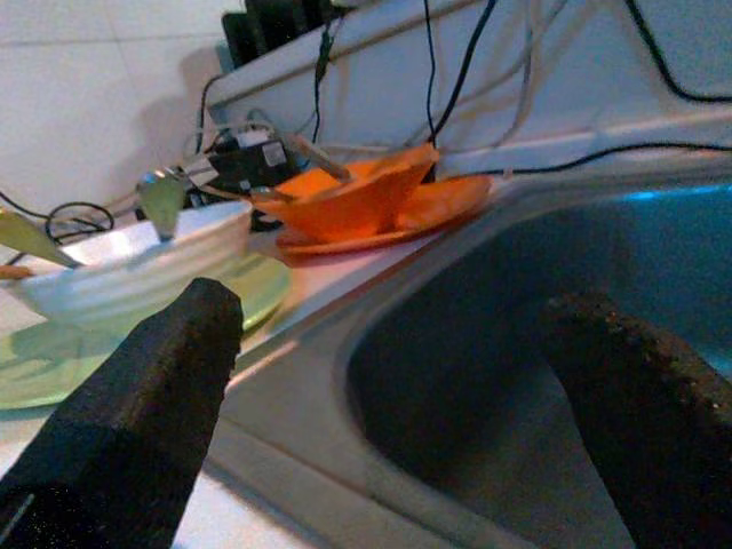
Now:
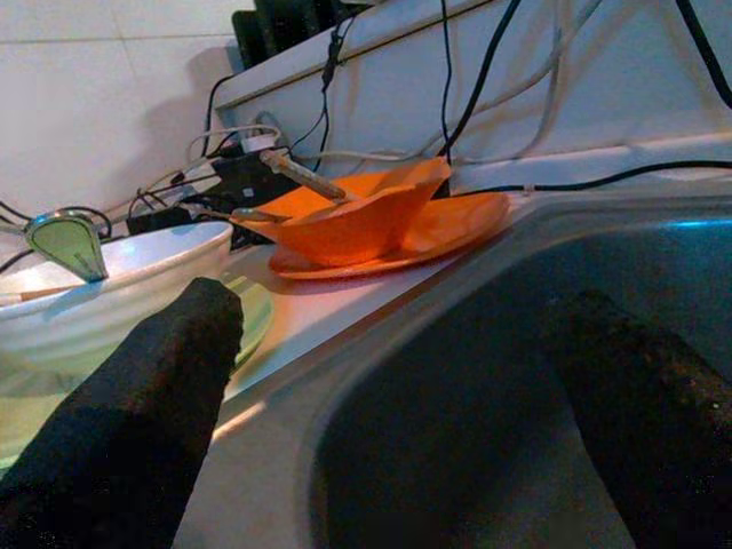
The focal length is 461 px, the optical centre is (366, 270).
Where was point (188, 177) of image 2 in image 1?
[188, 171]
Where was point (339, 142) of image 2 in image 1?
[330, 135]
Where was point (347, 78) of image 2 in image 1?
[337, 74]
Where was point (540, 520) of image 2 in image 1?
[525, 453]
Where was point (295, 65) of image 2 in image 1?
[287, 64]
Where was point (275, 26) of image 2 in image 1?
[264, 27]
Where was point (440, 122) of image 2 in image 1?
[426, 114]
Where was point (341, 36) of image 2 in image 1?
[331, 35]
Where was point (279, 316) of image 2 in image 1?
[293, 284]
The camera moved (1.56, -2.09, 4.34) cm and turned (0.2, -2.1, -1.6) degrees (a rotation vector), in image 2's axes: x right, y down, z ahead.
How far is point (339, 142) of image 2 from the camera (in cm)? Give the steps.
Match in image 1: (330, 135)
Lens distortion: small
Corrected for the turn = (330, 135) rotated by (-0.2, 2.1, 1.6) degrees = (351, 136)
Disparity in x = 351 - 339 = 12 px
Pixels from centre = 351 - 366 = -15 px
Depth = (focal length * move right - pixels from centre * move ahead) / disparity = (461 * 1.56 - (-15) * 4.34) / 12 = (719.16 - (-65.1)) / 12 = 784.26 / 12 = 65.4 cm
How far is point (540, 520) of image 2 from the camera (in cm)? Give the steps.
Match in image 1: (525, 453)
Lens distortion: small
Corrected for the turn = (525, 453) rotated by (-0.2, 2.1, 1.6) degrees = (539, 462)
Disparity in y = 462 - 520 = -58 px
Pixels from centre = 462 - 270 = 192 px
Depth = (focal length * move down - pixels from centre * move ahead) / disparity = (461 * (-2.09) - 192 * 4.34) / (-58) = (-963.49 - 833.28) / (-58) = -1796.77 / (-58) = 31.0 cm
